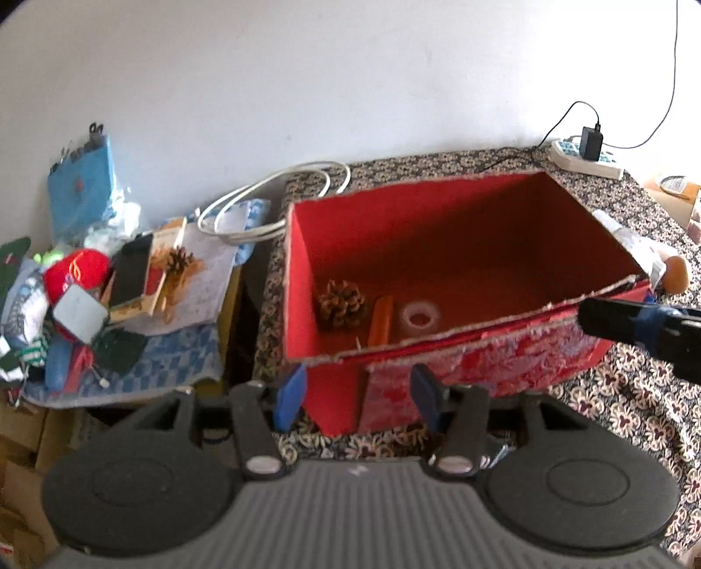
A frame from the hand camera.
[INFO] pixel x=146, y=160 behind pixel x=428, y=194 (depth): 239 millimetres.
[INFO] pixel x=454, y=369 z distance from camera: 204 millimetres.
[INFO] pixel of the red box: x=460, y=373
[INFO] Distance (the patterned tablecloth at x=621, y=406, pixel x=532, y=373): 138 millimetres.
